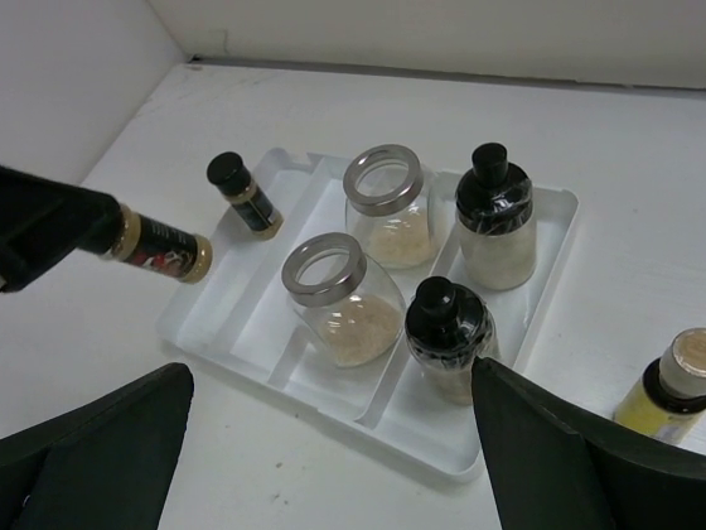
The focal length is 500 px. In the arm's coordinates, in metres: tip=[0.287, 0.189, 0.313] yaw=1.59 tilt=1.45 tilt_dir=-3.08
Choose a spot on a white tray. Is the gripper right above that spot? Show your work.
White tray: at (232, 321)
Where the gripper would land: (459, 525)
Error right in the picture ≈ -0.208 m
Error up in the picture ≈ 0.208 m
Picture right, in the arm's axes = (cos(yaw), sin(yaw)) = (cos(1.59), sin(1.59)) = (-0.019, 1.000)
Picture up, in the arm's axes = (-sin(yaw), cos(yaw)) = (-1.000, -0.019)
Move = error right * picture right + error up * picture up = -0.208 * (-0.019, 1.000) + 0.208 * (-1.000, -0.019) = (-0.204, -0.212) m
New position = tip + move = (0.287, 0.189) + (-0.204, -0.212) = (0.083, -0.023) m
Length of the move = sqrt((-0.204)^2 + (-0.212)^2) = 0.294 m
Lined up (within 0.02 m)? 0.294 >= 0.02, so no
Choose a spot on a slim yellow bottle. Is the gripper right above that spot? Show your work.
Slim yellow bottle: at (675, 391)
Where the gripper would land: (459, 525)
Error right in the picture ≈ 0.139 m
Error up in the picture ≈ 0.042 m
Picture right, in the arm's axes = (cos(yaw), sin(yaw)) = (cos(1.59), sin(1.59)) = (-0.019, 1.000)
Picture up, in the arm's axes = (-sin(yaw), cos(yaw)) = (-1.000, -0.019)
Move = error right * picture right + error up * picture up = 0.139 * (-0.019, 1.000) + 0.042 * (-1.000, -0.019) = (-0.045, 0.138) m
New position = tip + move = (0.287, 0.189) + (-0.045, 0.138) = (0.242, 0.327) m
Length of the move = sqrt((-0.045)^2 + 0.138^2) = 0.145 m
Lined up (within 0.02 m)? 0.145 >= 0.02, so no
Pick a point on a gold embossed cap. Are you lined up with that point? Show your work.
Gold embossed cap: at (700, 359)
Where the gripper would land: (459, 525)
Error right in the picture ≈ 0.145 m
Error up in the picture ≈ 0.045 m
Picture right, in the arm's axes = (cos(yaw), sin(yaw)) = (cos(1.59), sin(1.59)) = (-0.019, 1.000)
Picture up, in the arm's axes = (-sin(yaw), cos(yaw)) = (-1.000, -0.019)
Move = error right * picture right + error up * picture up = 0.145 * (-0.019, 1.000) + 0.045 * (-1.000, -0.019) = (-0.048, 0.144) m
New position = tip + move = (0.287, 0.189) + (-0.048, 0.144) = (0.239, 0.333) m
Length of the move = sqrt((-0.048)^2 + 0.144^2) = 0.152 m
Lined up (within 0.02 m)? 0.152 >= 0.02, so no
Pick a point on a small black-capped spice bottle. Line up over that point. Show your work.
Small black-capped spice bottle: at (228, 176)
Where the gripper would land: (459, 525)
Error right in the picture ≈ -0.171 m
Error up in the picture ≈ 0.311 m
Picture right, in the arm's axes = (cos(yaw), sin(yaw)) = (cos(1.59), sin(1.59)) = (-0.019, 1.000)
Picture up, in the arm's axes = (-sin(yaw), cos(yaw)) = (-1.000, -0.019)
Move = error right * picture right + error up * picture up = -0.171 * (-0.019, 1.000) + 0.311 * (-1.000, -0.019) = (-0.308, -0.177) m
New position = tip + move = (0.287, 0.189) + (-0.308, -0.177) = (-0.021, 0.012) m
Length of the move = sqrt((-0.308)^2 + (-0.177)^2) = 0.355 m
Lined up already (within 0.02 m)? 0.355 >= 0.02, so no
